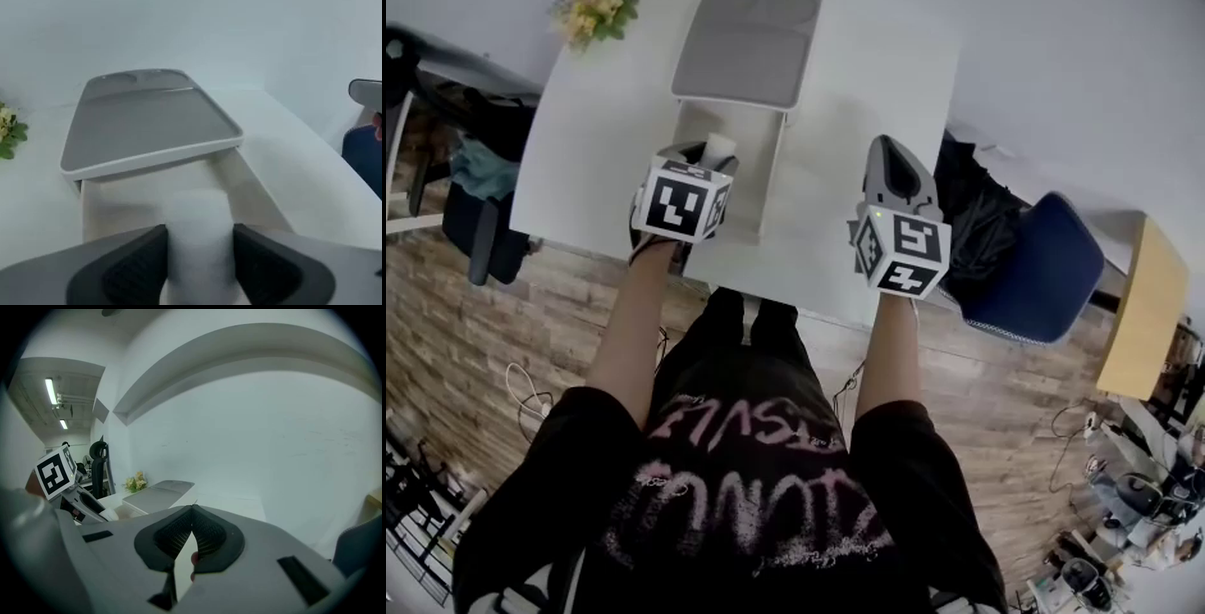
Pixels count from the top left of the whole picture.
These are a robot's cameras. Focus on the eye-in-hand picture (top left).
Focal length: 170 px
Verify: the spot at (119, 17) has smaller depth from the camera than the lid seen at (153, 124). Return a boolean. False
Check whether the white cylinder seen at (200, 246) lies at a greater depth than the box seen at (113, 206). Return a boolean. False
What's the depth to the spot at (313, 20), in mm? It's 379 mm away.
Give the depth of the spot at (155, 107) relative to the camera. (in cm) Its depth is about 22.6 cm.
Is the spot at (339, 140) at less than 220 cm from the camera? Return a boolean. True
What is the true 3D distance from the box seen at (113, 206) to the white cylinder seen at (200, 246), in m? Roughly 0.154 m.
